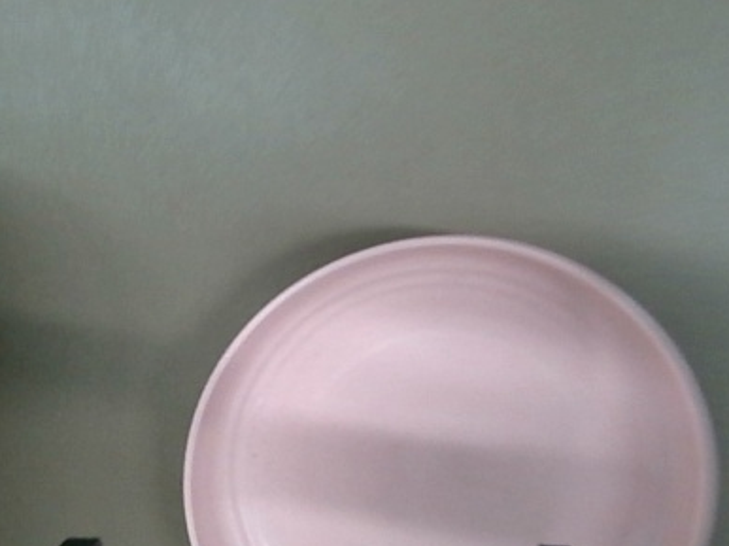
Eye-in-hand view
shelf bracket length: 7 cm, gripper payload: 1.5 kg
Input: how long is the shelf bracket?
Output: 7 cm
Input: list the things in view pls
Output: pink plate, grey surface, dark bits at the bottom edge
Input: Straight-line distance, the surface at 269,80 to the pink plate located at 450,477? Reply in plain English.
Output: The distance of the surface at 269,80 from the pink plate located at 450,477 is about 17.0 cm.
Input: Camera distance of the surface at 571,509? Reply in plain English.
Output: By my estimate, the surface at 571,509 is 29.4 cm from the camera.
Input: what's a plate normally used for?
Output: It's used for holding or serving food.
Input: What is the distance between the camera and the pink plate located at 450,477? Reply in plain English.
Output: The distance between the lens and the pink plate located at 450,477 is 29.3 cm.
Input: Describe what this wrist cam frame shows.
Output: A round, empty pink dish with a raised rim sits on a plain grey-green surface, cut off by the bottom of the frame.
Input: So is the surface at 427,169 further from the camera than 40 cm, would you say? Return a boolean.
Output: False
